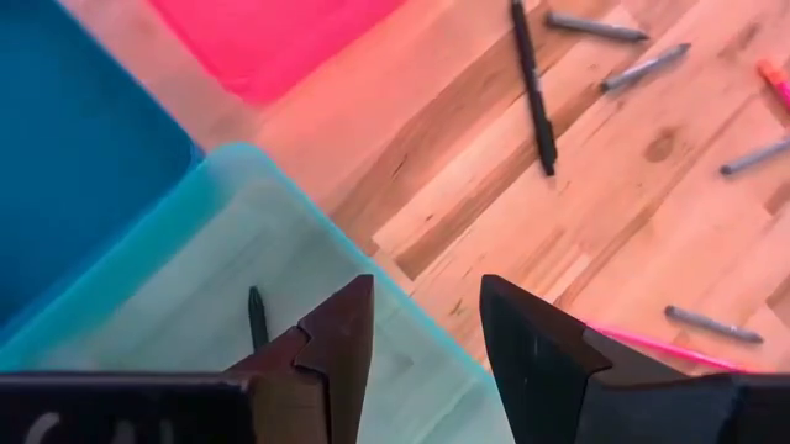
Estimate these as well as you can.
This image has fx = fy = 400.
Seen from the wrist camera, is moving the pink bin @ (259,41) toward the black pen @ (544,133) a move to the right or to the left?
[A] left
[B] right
B
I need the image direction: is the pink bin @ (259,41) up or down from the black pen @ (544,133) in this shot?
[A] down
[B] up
B
